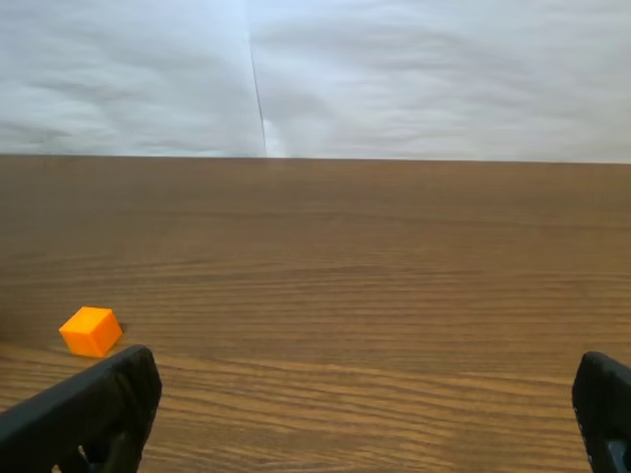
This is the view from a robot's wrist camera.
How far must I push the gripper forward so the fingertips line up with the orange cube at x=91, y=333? Still 14 cm.
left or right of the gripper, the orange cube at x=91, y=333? Should be left.
